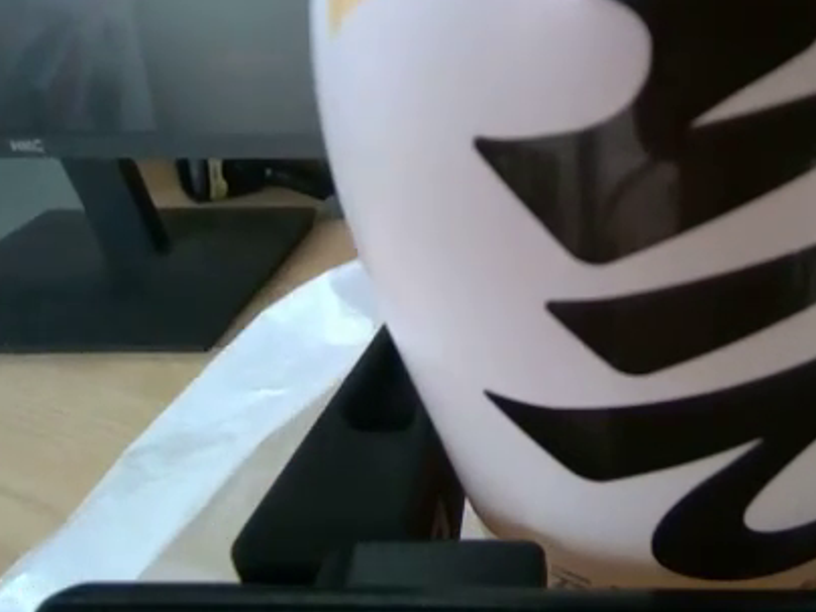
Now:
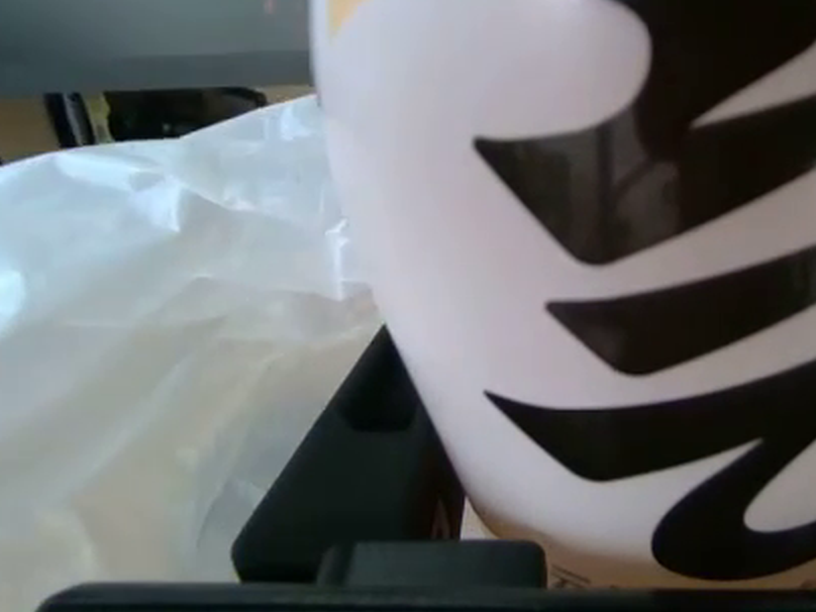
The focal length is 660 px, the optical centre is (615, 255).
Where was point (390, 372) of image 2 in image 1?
on the gripper
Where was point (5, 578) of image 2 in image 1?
hidden
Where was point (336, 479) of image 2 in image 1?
on the gripper
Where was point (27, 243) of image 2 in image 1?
[375, 323]
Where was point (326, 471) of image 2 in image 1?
on the gripper
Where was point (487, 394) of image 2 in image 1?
on the gripper
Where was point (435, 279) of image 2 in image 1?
on the gripper
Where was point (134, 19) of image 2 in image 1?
[285, 120]
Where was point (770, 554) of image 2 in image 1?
on the gripper
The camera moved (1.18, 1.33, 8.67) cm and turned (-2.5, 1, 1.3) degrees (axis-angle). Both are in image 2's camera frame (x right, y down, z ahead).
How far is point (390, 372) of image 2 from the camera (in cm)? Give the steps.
Same point in image 1: it moves with the camera, so can't triangulate
Depth by eye ~ 9.0 cm
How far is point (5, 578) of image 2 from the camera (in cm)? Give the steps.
Same point in image 1: hidden, so can't triangulate
Depth by eye ~ 12.5 cm
